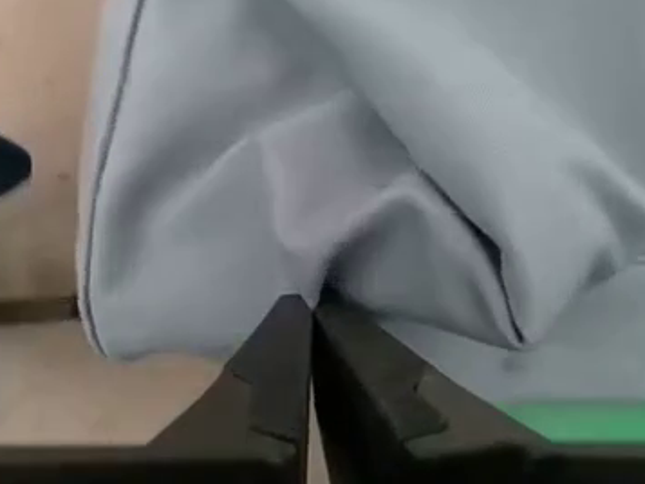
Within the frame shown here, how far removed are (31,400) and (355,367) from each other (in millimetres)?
1042

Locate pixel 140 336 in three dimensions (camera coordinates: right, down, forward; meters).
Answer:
(-0.038, 0.020, 0.119)

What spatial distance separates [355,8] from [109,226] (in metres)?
0.064

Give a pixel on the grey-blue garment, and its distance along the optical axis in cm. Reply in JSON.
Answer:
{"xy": [362, 279], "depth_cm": 11.0}

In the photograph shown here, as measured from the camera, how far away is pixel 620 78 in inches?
4.76

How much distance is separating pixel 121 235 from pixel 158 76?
3.3 cm

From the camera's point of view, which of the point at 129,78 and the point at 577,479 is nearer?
the point at 577,479

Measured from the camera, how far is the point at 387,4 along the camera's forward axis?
0.111 m

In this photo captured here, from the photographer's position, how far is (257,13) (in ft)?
0.380

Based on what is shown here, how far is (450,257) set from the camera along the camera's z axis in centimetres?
10.5

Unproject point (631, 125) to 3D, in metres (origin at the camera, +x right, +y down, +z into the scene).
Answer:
(0.060, -0.023, 0.121)

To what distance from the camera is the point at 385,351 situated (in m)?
0.079

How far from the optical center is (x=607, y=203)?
11.5 centimetres

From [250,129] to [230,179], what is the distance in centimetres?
1.1

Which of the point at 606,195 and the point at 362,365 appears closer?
the point at 362,365

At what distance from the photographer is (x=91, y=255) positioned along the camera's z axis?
0.117 meters

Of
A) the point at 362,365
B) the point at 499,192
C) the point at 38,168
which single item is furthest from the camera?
the point at 38,168

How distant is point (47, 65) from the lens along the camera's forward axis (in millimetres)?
976
